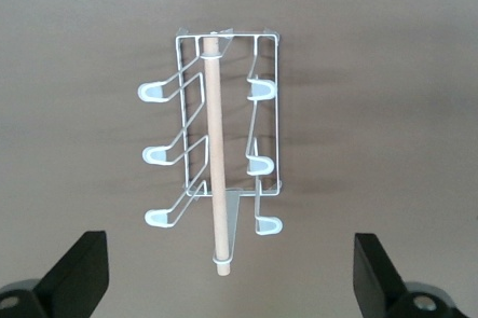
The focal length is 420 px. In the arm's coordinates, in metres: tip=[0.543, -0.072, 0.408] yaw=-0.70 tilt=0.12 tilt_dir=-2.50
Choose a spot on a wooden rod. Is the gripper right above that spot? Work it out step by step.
Wooden rod: pixel (212, 49)
Spot straight below the gripper: (257, 83)
Offset right in the image ~ -0.035 m
Offset up in the image ~ 0.063 m
Image right, in the arm's axes = (cos(yaw), sin(yaw)) = (cos(-0.70), sin(-0.70)) = (0.765, -0.644)
Image up, in the arm's axes = (-sin(yaw), cos(yaw)) = (0.644, 0.765)
Move = offset right * image right + offset up * image up = -0.035 * (0.765, -0.644) + 0.063 * (0.644, 0.765) = (0.014, 0.071) m
Goal = tip + move = (0.543, -0.072) + (0.014, 0.071) = (0.557, -0.001) m
Distance to move = sqrt(0.014**2 + 0.071**2) = 0.072 m
Lined up (within 0.02 m)? 0.072 >= 0.02, so no
